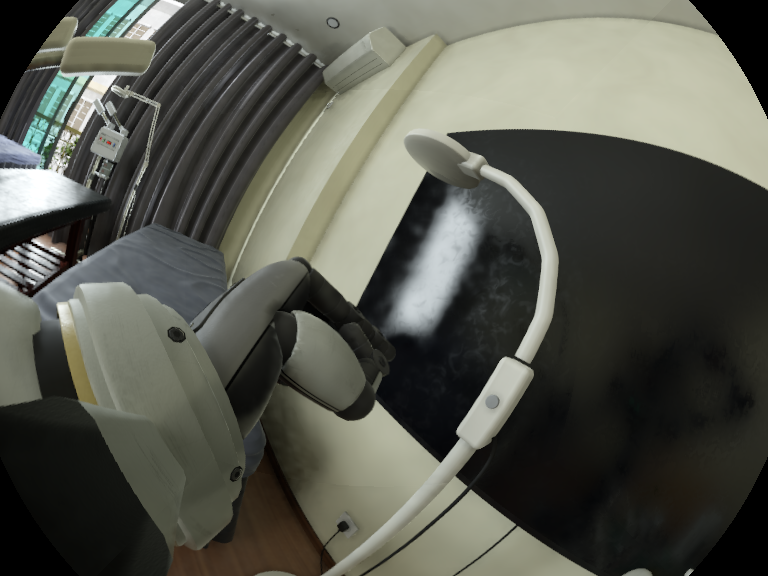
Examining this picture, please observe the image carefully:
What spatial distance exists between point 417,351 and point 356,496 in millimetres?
537

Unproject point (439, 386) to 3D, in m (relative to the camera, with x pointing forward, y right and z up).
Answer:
(0.523, 0.123, -0.218)

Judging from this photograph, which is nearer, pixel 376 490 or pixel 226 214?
pixel 376 490

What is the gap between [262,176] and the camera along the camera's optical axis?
2.198 meters

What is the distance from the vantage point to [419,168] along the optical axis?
920mm

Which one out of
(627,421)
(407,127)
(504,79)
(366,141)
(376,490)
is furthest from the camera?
(366,141)

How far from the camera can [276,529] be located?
61.7 cm

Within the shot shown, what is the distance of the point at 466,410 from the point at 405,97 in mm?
1621

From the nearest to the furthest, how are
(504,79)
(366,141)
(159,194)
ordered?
(504,79) → (366,141) → (159,194)

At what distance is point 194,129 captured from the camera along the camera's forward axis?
1.518m

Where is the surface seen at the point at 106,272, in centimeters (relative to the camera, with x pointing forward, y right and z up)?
(46.5, -91.1, 5.1)

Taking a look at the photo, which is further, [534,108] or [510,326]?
[534,108]

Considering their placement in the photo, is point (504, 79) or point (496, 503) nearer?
point (496, 503)

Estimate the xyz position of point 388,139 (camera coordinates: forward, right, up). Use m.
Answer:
(1.185, 0.024, 0.789)

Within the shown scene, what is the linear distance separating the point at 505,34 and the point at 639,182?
55.01 inches

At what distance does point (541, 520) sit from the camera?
0.842 ft

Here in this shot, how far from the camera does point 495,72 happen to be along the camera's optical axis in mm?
793

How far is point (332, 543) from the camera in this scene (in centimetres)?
57.8

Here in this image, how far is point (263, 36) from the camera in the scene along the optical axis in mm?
1370

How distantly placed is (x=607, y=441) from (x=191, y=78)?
127.52 inches

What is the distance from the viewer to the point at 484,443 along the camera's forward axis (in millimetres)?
229

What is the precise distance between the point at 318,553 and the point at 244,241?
8.469 feet

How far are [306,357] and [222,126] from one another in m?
2.657
